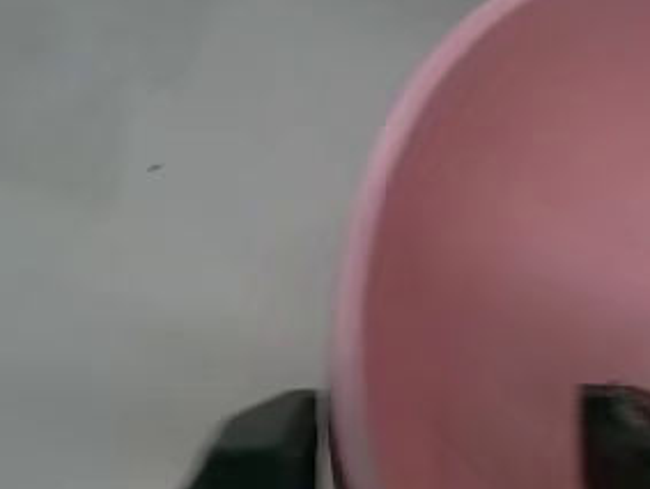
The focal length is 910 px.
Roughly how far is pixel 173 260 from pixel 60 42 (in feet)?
0.148

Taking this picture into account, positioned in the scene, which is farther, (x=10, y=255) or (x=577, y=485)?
(x=10, y=255)

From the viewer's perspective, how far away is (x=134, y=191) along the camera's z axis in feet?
0.522

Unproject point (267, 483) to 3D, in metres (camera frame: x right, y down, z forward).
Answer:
(-0.005, 0.021, 0.077)

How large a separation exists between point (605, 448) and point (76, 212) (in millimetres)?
100

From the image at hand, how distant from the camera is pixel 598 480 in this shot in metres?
0.091

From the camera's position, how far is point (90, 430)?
5.59 inches

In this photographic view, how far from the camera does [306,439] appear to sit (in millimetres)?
86

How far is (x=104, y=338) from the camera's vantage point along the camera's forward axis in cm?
14.8

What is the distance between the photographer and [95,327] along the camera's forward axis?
14.9 centimetres

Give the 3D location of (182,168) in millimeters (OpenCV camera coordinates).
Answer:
(-25, -13, 162)

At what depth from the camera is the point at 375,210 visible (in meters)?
0.096

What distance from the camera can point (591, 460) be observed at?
92 mm

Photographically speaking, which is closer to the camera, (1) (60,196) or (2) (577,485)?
(2) (577,485)

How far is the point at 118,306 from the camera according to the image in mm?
151

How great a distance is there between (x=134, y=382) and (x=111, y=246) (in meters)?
0.024

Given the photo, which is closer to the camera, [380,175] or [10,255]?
[380,175]

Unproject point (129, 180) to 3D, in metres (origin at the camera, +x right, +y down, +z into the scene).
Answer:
(-0.033, -0.011, 0.160)
